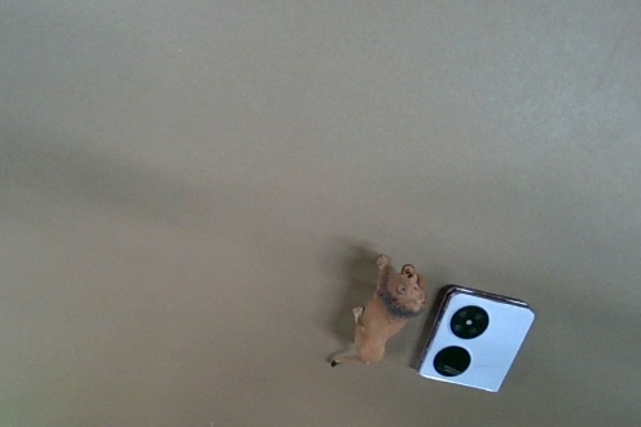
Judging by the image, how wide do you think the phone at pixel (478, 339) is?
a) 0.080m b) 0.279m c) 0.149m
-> a
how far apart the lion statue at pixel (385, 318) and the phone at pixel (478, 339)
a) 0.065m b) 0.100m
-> b
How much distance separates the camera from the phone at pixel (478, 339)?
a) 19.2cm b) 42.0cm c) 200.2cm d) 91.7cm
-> b
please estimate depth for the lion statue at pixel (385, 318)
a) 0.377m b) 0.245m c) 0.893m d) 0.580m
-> a
